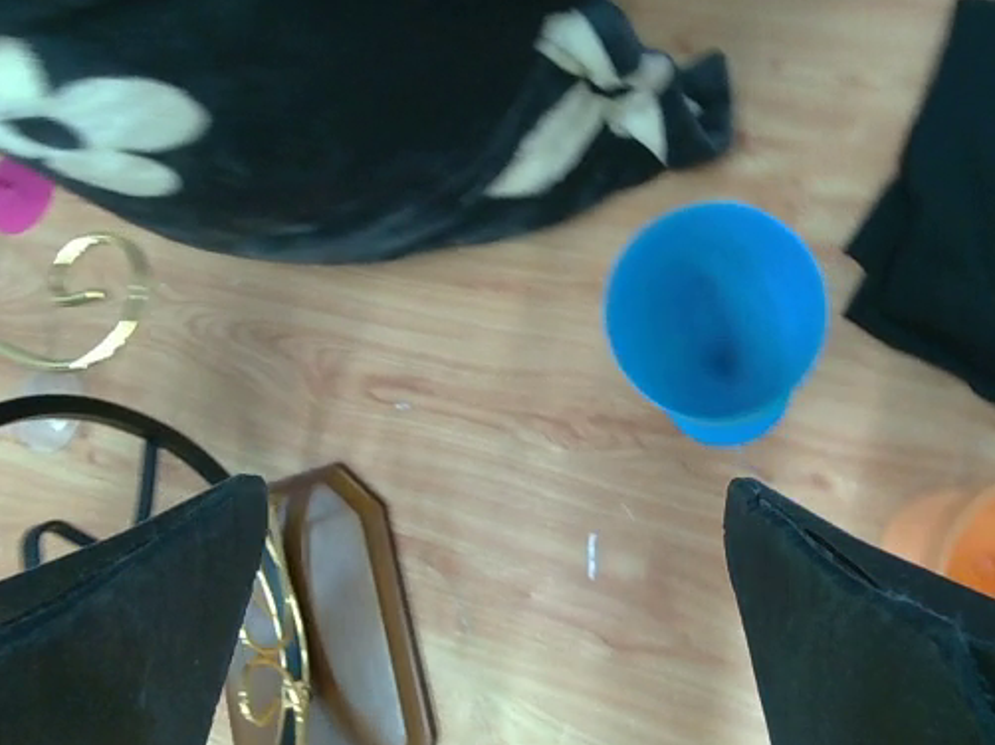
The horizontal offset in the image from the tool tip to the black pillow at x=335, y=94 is 68 mm left.
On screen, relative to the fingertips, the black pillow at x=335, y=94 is higher.
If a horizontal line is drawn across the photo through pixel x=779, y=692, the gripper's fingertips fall above it.
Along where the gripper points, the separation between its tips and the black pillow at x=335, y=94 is 205 mm.
